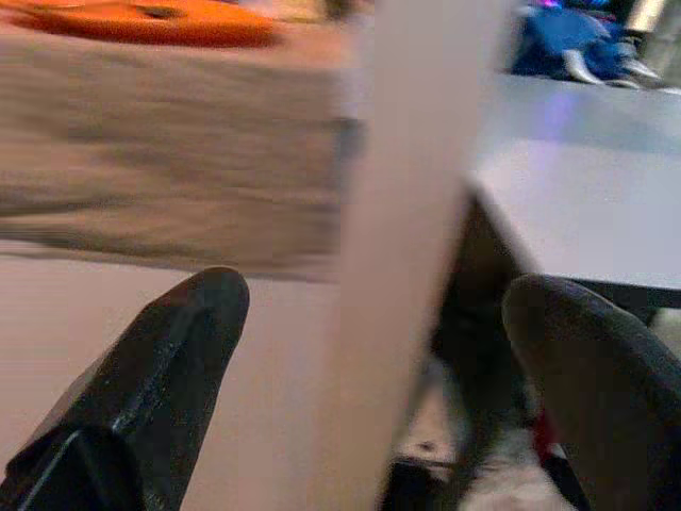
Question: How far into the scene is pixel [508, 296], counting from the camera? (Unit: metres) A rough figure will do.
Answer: Around 0.10 metres.

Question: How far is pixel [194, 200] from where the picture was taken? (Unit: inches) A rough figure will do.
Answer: Around 13 inches.

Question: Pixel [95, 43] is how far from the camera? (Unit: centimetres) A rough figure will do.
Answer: Around 27 centimetres.

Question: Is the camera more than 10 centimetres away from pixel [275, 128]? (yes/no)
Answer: Yes.

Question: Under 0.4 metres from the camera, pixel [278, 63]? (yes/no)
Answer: Yes.

